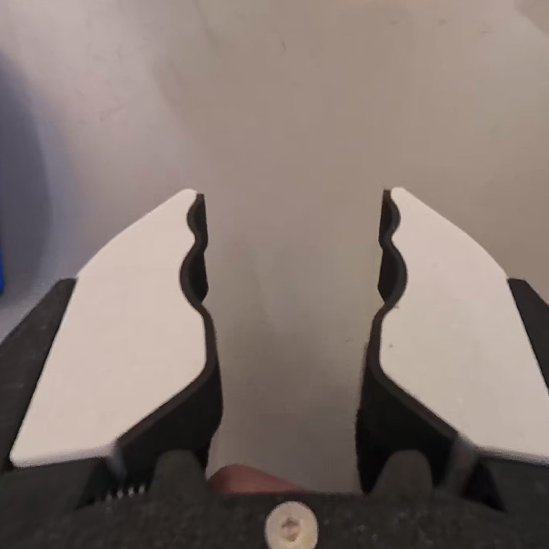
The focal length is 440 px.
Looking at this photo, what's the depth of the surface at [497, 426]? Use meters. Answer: Roughly 0.065 meters from the viewpoint.
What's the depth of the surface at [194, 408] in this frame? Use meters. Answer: It's roughly 0.073 meters from the lens.
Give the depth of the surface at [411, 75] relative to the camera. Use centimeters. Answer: Somewhere near 24.9 centimeters.
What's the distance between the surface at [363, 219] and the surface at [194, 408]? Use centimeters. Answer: Estimated: 15.1 centimeters.
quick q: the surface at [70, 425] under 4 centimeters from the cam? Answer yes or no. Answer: No
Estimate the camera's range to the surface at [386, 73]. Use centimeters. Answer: Its depth is about 25.3 centimeters.
